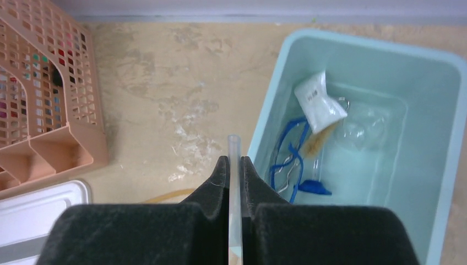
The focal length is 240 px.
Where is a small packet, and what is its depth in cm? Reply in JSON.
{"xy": [323, 110], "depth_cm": 34.9}
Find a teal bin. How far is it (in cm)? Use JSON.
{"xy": [401, 82], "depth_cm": 32.8}
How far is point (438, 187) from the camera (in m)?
0.25
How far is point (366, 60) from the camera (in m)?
0.31
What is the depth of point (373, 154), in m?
0.39
